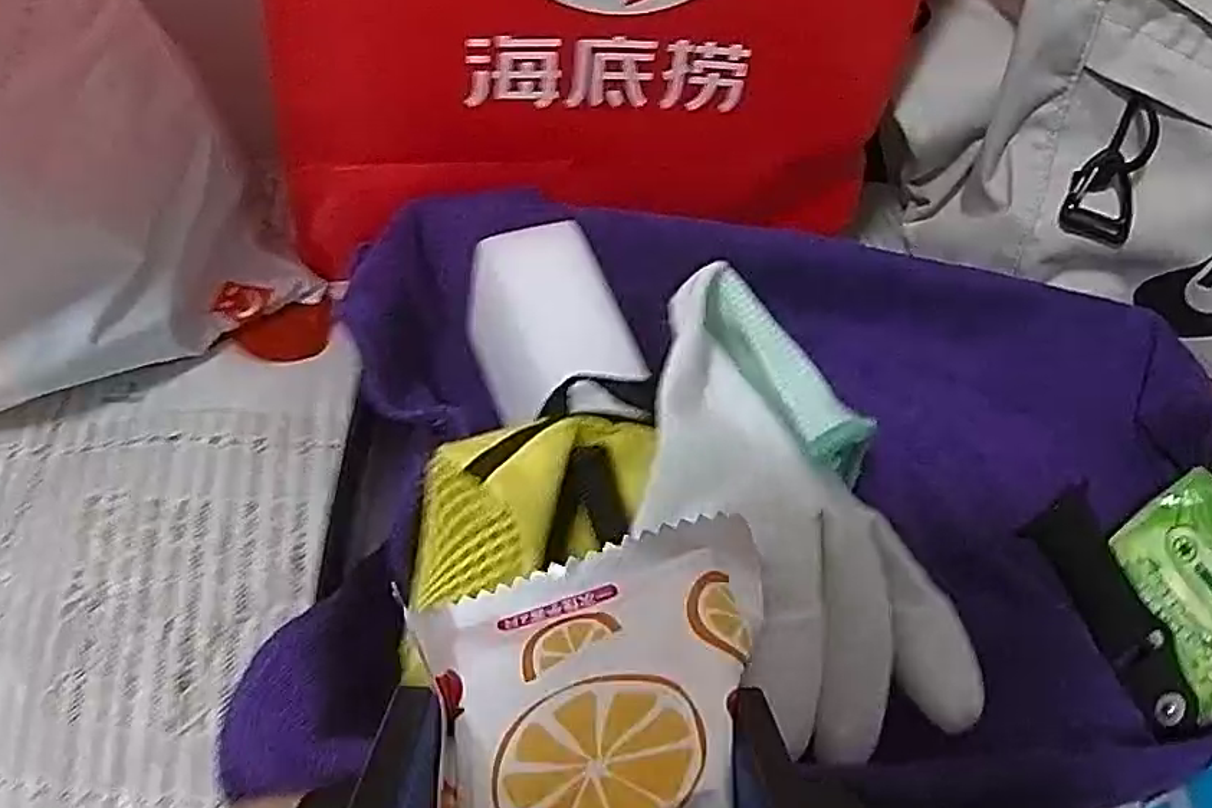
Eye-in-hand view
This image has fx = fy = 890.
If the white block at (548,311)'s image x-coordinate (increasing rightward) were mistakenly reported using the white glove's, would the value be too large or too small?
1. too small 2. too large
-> 2
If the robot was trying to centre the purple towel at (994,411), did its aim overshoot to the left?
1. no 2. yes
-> 2
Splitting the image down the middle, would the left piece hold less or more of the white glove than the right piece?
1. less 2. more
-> 1
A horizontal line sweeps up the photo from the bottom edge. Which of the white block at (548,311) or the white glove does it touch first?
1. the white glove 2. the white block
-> 1
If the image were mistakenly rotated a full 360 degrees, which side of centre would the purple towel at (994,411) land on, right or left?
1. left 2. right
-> 2
